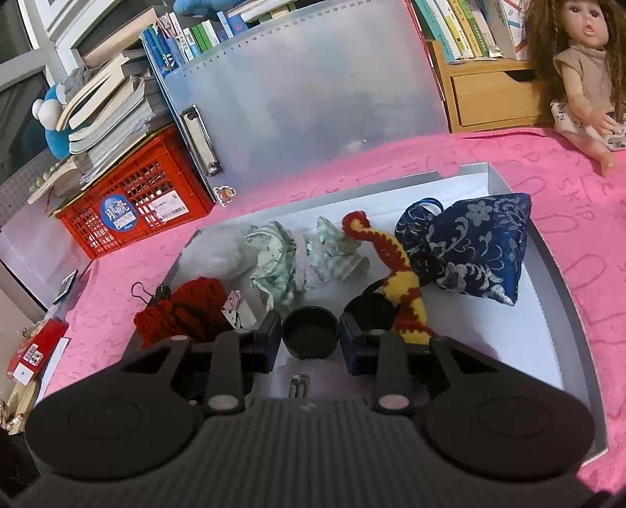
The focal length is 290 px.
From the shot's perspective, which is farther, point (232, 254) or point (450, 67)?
point (450, 67)

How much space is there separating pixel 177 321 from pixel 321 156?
10.48 inches

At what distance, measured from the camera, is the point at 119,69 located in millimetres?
276

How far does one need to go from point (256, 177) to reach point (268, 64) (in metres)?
0.150

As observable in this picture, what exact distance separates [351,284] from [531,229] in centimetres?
13.1

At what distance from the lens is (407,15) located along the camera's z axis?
0.243 metres

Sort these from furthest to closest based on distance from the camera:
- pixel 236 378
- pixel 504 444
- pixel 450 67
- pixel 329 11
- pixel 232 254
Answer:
pixel 450 67 > pixel 329 11 > pixel 232 254 > pixel 236 378 > pixel 504 444

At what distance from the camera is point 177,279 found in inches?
9.96

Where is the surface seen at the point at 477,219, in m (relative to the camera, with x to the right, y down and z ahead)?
(0.101, -0.018, 0.154)

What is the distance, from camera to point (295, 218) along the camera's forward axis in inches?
10.69

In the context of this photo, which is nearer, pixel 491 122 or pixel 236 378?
pixel 236 378

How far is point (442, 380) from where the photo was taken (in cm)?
6.5

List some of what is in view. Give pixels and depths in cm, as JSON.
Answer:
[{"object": "tray", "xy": [544, 251], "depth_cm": 12.9}, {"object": "red knit", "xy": [183, 312], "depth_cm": 20.1}, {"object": "black cup", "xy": [310, 337], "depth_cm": 14.3}]

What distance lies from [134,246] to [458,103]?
1.860 feet

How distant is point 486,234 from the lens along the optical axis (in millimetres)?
145

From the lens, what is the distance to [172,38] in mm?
279

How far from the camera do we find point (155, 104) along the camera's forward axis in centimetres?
32.9

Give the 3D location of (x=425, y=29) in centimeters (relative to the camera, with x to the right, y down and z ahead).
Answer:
(15.5, -29.4, 28.5)
